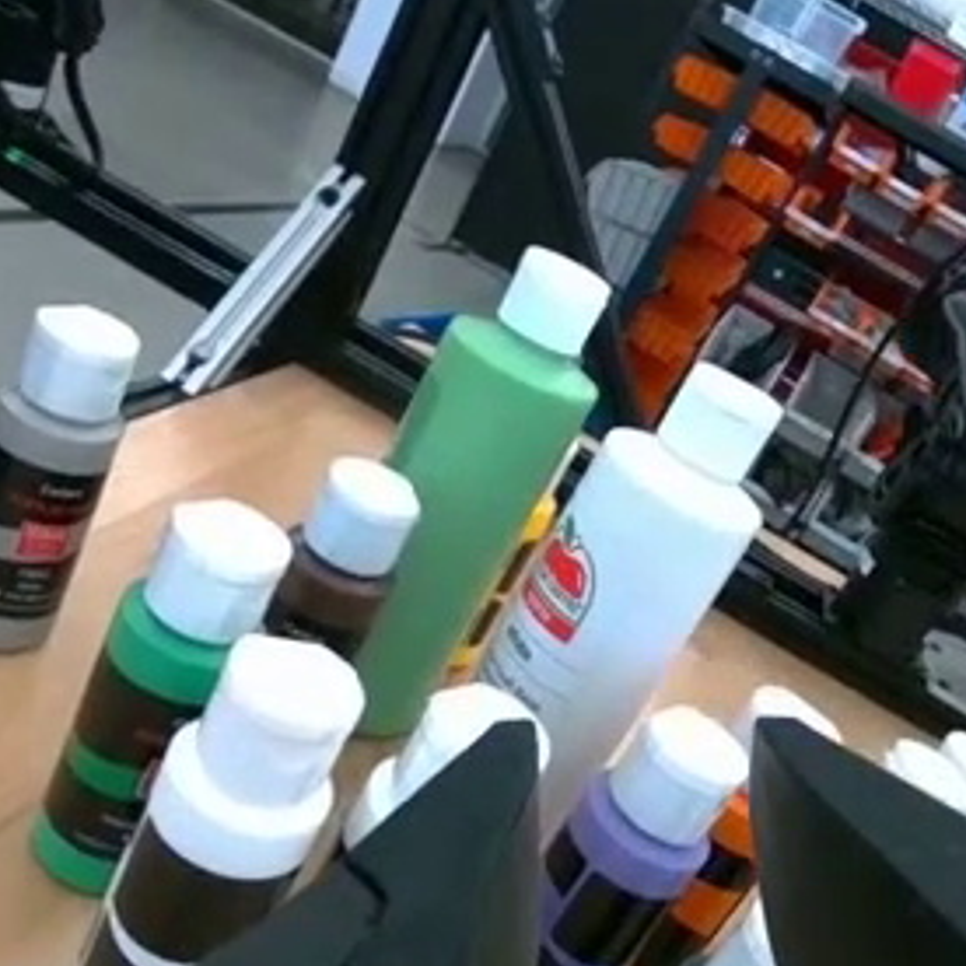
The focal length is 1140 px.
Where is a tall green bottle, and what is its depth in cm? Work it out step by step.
Position in the image: (484, 474)
Edge pixels: (389, 459), (524, 526)
Span in the image = sqrt((524 - 389)^2 + (526 - 459)^2) = 151 px
Physical span ≈ 4.5 cm
Distance from the camera = focal length * physical span / span in the image = 1140 * 4.5 / 151 = 34.0 cm
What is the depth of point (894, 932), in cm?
7.3
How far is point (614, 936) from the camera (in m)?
0.275
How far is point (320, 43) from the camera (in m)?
5.210
